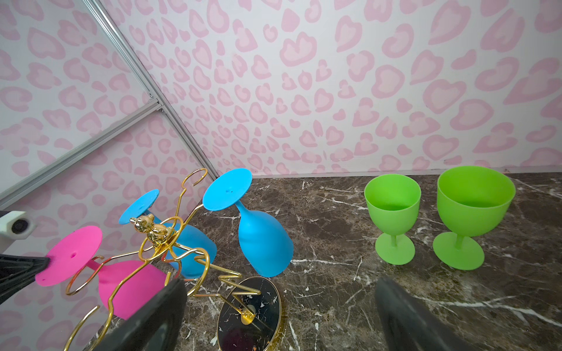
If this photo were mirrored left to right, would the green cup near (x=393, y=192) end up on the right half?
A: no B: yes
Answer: A: no
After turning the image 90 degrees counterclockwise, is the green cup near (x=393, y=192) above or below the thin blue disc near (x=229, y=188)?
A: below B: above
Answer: B: above
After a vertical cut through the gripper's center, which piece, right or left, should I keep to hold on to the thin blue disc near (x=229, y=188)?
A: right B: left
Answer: B: left
